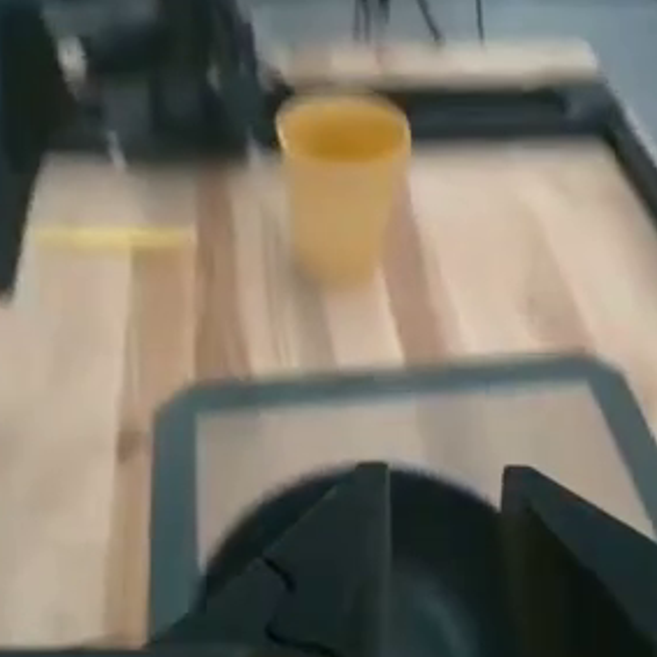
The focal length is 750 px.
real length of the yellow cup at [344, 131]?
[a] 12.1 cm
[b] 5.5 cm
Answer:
[a]
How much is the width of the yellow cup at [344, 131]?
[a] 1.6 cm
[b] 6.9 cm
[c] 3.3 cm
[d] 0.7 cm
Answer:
[b]
